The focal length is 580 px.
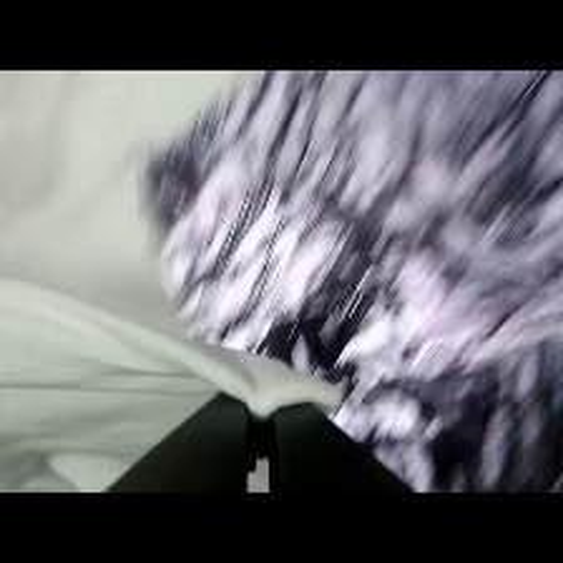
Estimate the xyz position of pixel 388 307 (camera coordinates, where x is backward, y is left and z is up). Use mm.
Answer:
(-497, -123, 4)

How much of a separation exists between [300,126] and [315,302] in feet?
0.504

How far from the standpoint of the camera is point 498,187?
0.492 meters

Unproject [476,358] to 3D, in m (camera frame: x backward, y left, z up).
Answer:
(-0.491, -0.196, -0.039)

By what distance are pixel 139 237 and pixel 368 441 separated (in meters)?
0.267

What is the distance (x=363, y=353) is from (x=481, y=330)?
0.333 ft

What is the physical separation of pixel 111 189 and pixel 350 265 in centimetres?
22.3

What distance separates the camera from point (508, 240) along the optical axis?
0.492 m

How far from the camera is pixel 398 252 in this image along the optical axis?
0.498 metres

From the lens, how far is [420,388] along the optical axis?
19.33 inches

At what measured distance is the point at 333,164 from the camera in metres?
0.501

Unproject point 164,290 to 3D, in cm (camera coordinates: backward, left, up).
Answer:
(-51.1, 7.2, 2.0)

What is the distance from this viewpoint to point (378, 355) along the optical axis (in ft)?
1.625

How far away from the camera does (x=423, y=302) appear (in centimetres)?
49.5

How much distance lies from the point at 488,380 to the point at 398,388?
2.99 inches

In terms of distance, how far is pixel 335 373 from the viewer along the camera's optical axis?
49.6 cm

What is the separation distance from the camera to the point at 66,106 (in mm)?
525

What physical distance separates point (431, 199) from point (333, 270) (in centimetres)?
10.3
